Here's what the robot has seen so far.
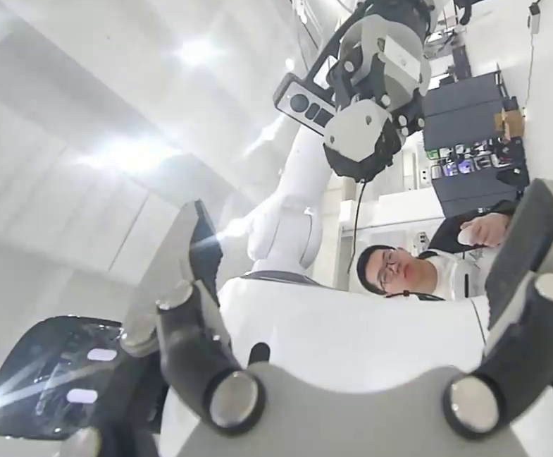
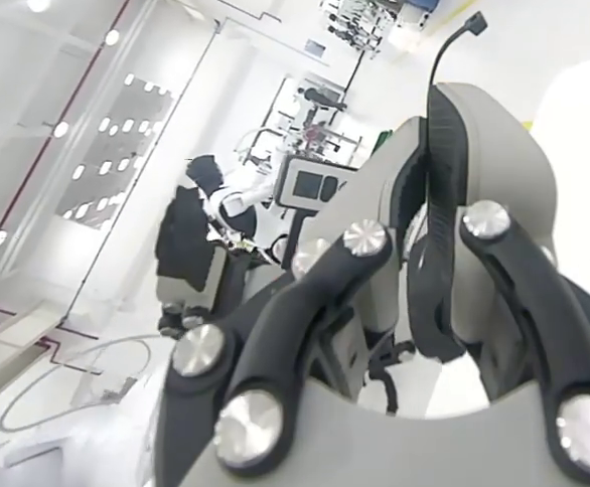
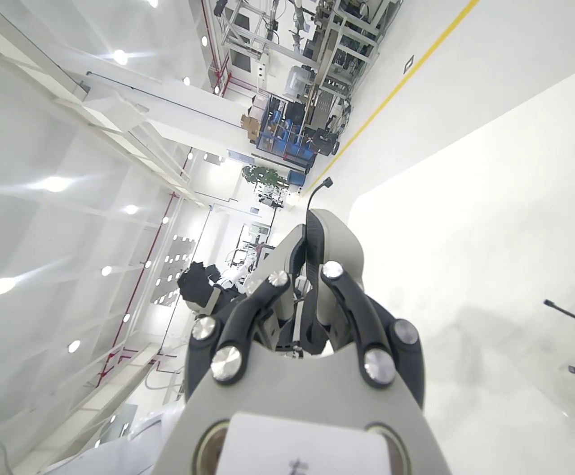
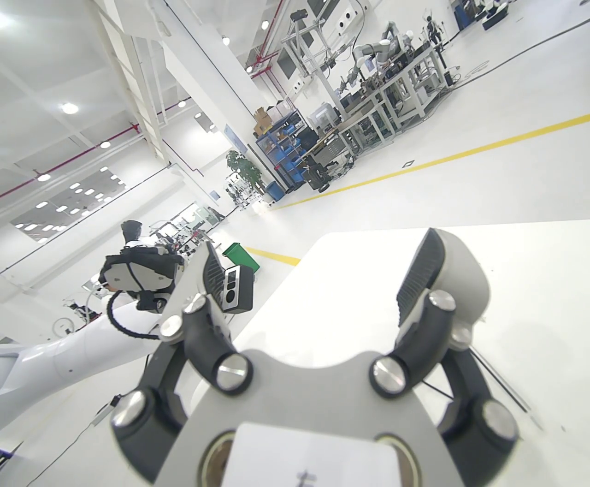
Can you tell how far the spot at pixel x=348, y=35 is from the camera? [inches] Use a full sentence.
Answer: The estimated depth of the spot at pixel x=348, y=35 from the camera is 183 inches.
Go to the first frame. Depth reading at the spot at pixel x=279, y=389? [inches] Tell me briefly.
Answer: The depth of the spot at pixel x=279, y=389 is 3 inches.
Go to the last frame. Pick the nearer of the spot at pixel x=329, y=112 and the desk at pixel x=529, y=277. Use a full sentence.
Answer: When the spot at pixel x=329, y=112 and the desk at pixel x=529, y=277 are compared by distance to the camera, the closer is the desk at pixel x=529, y=277.
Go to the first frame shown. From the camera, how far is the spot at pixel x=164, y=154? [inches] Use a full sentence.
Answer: The camera depth at the spot at pixel x=164, y=154 is 205 inches.
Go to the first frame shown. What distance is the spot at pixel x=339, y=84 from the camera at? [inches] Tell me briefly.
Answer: The spot at pixel x=339, y=84 sits 8 inches from the camera.
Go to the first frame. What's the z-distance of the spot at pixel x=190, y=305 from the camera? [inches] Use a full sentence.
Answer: The photo places the spot at pixel x=190, y=305 at a depth of 4 inches.
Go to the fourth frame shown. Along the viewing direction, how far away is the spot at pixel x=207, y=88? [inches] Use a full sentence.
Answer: Looking through the camera, the spot at pixel x=207, y=88 is about 171 inches away.
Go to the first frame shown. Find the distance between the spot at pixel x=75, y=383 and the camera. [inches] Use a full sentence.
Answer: In camera coordinates, the spot at pixel x=75, y=383 has a depth of 22 inches.
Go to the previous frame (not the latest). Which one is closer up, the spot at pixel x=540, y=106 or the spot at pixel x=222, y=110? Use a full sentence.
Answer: For the spot at pixel x=540, y=106 versus the spot at pixel x=222, y=110, closer to the camera is the spot at pixel x=540, y=106.
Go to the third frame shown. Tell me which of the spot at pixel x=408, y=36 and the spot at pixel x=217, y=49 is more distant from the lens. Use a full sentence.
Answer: As for the spot at pixel x=408, y=36 and the spot at pixel x=217, y=49, the farther away is the spot at pixel x=217, y=49.
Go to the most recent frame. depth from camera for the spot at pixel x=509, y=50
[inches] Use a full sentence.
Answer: The distance between the camera and the spot at pixel x=509, y=50 comes out to 123 inches.
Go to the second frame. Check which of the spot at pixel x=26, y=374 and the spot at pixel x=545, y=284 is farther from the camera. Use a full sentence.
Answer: Given the spot at pixel x=26, y=374 and the spot at pixel x=545, y=284, the farther one from the lens is the spot at pixel x=26, y=374.
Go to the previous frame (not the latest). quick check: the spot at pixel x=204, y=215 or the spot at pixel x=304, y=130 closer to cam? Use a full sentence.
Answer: Of the spot at pixel x=204, y=215 and the spot at pixel x=304, y=130, the lower depth value goes to the spot at pixel x=304, y=130.
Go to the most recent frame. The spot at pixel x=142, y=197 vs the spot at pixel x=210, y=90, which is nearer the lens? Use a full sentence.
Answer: Checking the spot at pixel x=142, y=197 against the spot at pixel x=210, y=90, the one with less depth is the spot at pixel x=210, y=90.
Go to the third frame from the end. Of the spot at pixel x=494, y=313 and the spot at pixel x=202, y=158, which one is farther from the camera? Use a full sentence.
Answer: Of the spot at pixel x=202, y=158 and the spot at pixel x=494, y=313, the one with the larger depth is the spot at pixel x=202, y=158.
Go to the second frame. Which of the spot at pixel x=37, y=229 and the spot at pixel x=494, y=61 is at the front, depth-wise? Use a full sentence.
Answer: Looking at the spot at pixel x=37, y=229 and the spot at pixel x=494, y=61, the camera sits closer to the spot at pixel x=494, y=61.
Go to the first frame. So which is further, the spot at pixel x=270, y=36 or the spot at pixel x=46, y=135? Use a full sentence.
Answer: As for the spot at pixel x=270, y=36 and the spot at pixel x=46, y=135, the farther away is the spot at pixel x=270, y=36.
